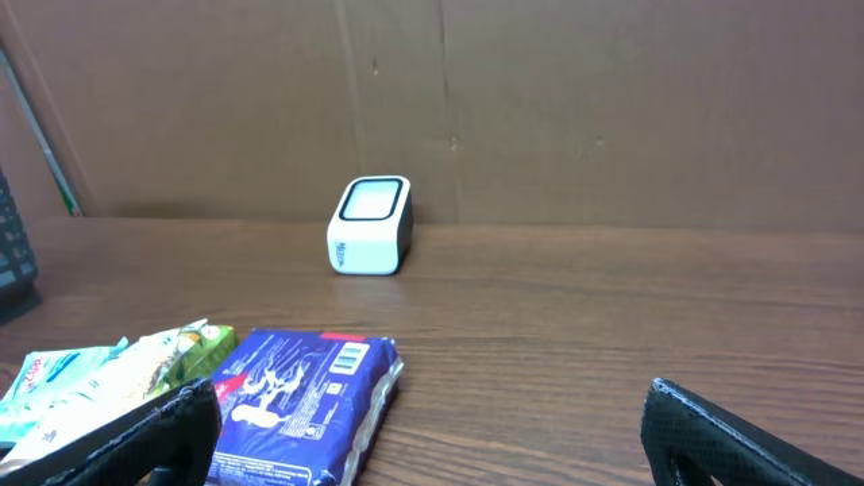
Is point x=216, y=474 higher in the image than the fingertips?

no

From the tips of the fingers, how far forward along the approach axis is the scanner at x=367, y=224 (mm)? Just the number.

414

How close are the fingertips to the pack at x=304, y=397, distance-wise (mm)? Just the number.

217

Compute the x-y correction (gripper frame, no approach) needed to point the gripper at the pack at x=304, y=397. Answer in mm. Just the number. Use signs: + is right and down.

-81, 140

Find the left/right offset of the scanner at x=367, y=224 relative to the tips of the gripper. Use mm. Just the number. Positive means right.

-75

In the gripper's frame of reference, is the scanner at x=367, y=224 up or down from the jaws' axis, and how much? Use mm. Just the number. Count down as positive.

130

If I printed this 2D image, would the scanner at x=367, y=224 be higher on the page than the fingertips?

yes

